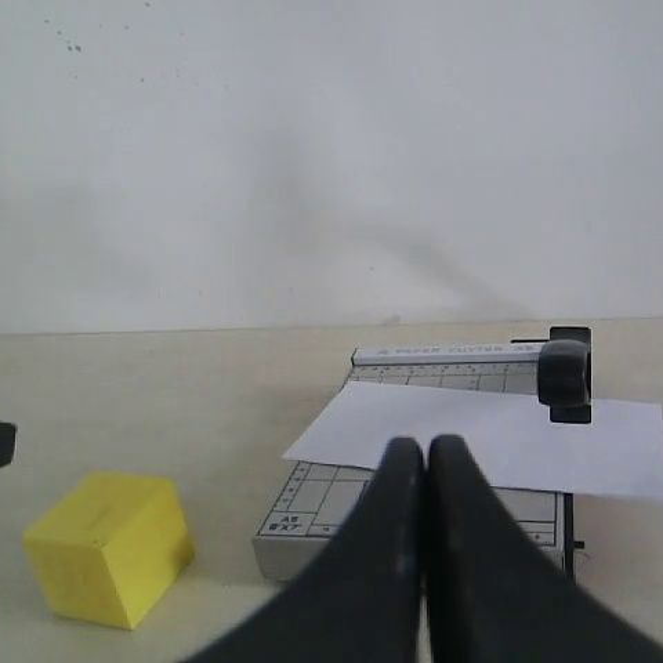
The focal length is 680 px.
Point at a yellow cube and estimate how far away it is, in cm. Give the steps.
Pixel: (107, 551)
Edge pixels: (68, 495), (158, 600)
Apparent span = sqrt((158 - 68)^2 + (600 - 495)^2) = 138 px
Real span ≈ 8.2 cm
Depth = focal length * real span / apparent span = 680 * 8.2 / 138 = 40.4 cm
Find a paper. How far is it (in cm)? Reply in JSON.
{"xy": [611, 456], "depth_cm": 42.2}
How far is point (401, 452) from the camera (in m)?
0.108
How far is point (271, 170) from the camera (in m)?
0.691
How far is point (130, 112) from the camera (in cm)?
69.4
